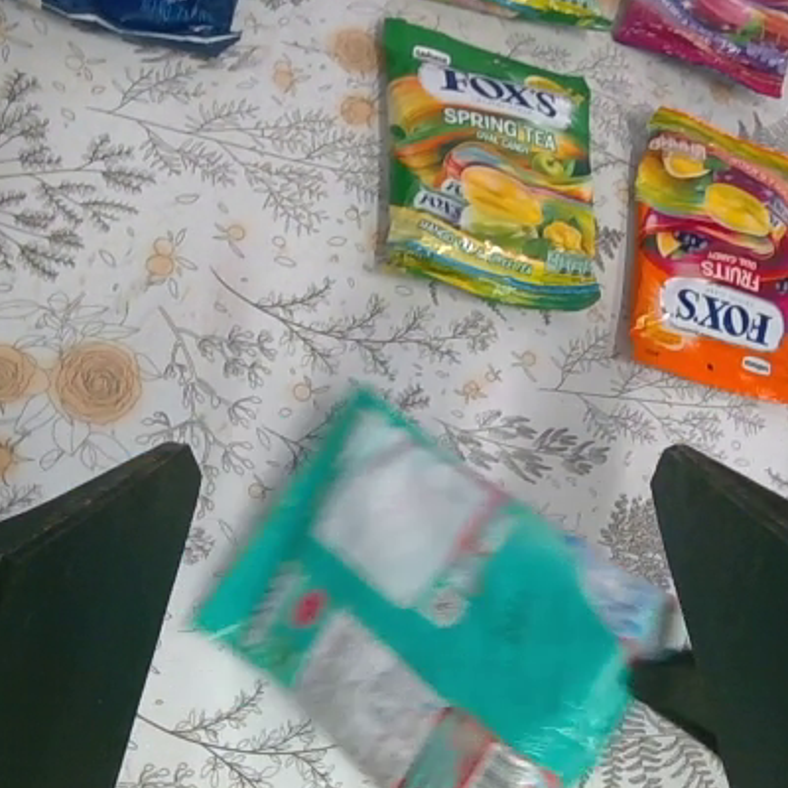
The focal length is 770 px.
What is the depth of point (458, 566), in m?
0.303
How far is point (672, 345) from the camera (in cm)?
47.3
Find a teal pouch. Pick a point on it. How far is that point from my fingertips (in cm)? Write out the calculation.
Where the fingertips would meet: pixel (422, 463), depth ≈ 14.9 cm
Teal pouch: pixel (422, 611), depth ≈ 30.3 cm
Forward = object depth - fingertip depth = 30.3 - 14.9 = 15.4 cm
Right of the fingertips ≈ -0.4 cm
Down from the fingertips ≈ 7.8 cm
Total distance = √(forward² + right² + down²) = √(15.4² + (-0.4)² + 7.8²) = 17.3 cm
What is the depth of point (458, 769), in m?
0.284
